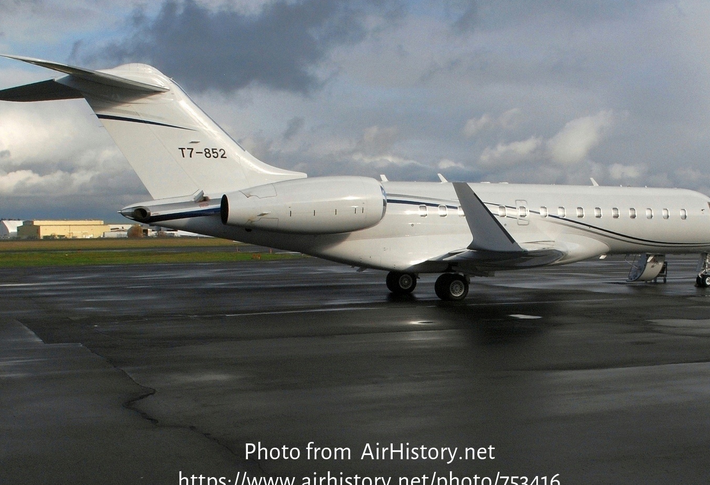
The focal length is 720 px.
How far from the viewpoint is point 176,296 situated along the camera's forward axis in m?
20.4

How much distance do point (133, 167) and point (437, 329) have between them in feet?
28.6

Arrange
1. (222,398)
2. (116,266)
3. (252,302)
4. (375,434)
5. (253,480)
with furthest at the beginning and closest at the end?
(116,266) > (252,302) > (222,398) > (375,434) > (253,480)

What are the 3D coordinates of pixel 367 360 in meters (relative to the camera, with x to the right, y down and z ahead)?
(0.17, 1.64, 10.00)

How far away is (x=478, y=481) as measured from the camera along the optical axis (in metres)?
5.16

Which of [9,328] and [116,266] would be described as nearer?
[9,328]

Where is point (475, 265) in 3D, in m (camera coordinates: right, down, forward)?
(3.17, 0.62, 18.85)

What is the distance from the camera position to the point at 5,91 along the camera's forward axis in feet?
52.7

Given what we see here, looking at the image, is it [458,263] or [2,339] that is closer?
[2,339]

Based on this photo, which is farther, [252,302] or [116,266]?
[116,266]

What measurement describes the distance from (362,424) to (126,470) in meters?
2.14

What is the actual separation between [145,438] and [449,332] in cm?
746

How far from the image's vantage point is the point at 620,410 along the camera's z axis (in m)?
7.06

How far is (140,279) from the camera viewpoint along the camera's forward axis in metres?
28.0

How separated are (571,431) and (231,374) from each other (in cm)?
441

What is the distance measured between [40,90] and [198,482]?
13.7 metres

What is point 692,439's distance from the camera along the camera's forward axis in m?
6.05

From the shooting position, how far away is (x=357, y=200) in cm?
1770

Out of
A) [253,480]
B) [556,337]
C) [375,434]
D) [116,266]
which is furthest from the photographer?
[116,266]

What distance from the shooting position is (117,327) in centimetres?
1370

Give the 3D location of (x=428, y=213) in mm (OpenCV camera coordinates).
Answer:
(1998, -783, 19577)

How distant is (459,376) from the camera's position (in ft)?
28.9

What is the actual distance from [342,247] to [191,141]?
464 cm
